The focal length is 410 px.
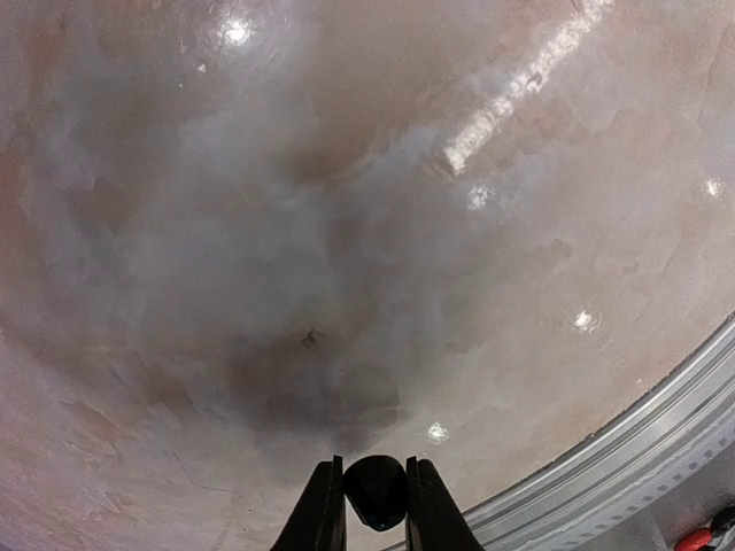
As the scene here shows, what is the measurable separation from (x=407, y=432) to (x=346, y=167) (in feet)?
0.251

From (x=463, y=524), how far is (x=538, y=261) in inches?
2.15

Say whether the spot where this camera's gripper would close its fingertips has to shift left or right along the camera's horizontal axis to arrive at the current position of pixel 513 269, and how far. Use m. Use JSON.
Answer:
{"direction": "right", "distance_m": 0.029}

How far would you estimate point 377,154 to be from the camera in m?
0.066

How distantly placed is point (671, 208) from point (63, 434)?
7.59 inches

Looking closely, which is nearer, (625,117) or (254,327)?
(625,117)

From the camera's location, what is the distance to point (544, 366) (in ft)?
0.325

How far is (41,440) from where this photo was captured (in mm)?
109

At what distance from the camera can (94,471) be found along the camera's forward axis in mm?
119

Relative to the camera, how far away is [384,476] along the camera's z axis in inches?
3.37

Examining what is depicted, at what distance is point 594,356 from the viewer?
0.099m

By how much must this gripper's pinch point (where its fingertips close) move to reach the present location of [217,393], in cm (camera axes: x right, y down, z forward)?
(-4.0, -2.1, 0.1)

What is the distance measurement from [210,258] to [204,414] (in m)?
0.050

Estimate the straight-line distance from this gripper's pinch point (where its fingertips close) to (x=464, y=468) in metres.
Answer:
0.045

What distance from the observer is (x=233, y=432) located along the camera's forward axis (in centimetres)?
10.5

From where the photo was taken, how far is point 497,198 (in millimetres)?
72

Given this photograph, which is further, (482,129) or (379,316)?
(379,316)

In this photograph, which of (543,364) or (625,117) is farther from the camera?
(543,364)

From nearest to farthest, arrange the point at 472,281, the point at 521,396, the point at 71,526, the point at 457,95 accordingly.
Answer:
1. the point at 457,95
2. the point at 472,281
3. the point at 521,396
4. the point at 71,526

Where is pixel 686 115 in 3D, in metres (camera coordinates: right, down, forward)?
(0.068, -0.034, 0.063)

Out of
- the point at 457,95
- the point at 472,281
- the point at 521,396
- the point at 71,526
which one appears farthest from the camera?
the point at 71,526

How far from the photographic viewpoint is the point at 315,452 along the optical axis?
0.112 meters

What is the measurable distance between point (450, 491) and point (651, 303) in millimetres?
96

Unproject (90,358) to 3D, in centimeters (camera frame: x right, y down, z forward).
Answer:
(-7.3, 2.1, 8.7)

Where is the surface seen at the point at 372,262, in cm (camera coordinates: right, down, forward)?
(0.1, -0.3, 7.8)

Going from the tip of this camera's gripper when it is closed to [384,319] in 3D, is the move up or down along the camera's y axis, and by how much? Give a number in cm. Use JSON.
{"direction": "up", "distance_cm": 4.2}
